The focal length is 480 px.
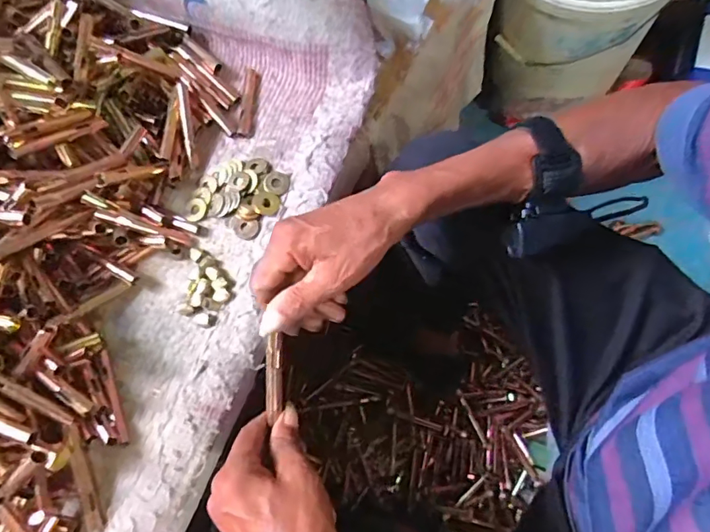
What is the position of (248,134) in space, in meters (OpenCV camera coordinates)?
(-0.114, -0.140, 0.510)

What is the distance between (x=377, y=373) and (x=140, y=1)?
0.638m

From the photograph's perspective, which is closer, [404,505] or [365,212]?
[365,212]

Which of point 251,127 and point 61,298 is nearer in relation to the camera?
point 61,298

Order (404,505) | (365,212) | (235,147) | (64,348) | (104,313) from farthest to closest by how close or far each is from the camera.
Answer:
1. (404,505)
2. (235,147)
3. (104,313)
4. (64,348)
5. (365,212)

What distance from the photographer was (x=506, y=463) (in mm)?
826

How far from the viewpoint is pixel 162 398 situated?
41.1cm

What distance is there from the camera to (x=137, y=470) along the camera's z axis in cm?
38.5

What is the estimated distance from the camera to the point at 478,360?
0.889 m

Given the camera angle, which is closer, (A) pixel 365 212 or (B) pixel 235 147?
(A) pixel 365 212

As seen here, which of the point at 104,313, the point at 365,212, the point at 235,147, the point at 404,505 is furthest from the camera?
the point at 404,505

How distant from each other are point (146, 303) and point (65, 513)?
18.1 cm

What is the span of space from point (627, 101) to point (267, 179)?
320mm

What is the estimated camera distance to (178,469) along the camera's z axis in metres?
0.386

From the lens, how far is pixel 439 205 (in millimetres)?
361

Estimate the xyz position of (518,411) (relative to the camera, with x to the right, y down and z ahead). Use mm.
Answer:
(288, 256, 848)

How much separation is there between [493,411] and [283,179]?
60.5 cm

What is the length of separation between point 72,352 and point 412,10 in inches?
20.52

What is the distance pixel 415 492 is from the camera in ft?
2.530

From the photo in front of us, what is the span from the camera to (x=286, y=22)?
0.481 m

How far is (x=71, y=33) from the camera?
1.513ft

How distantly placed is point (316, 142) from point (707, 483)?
417 mm

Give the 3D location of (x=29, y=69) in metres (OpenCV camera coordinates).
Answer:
(-0.287, -0.173, 0.416)
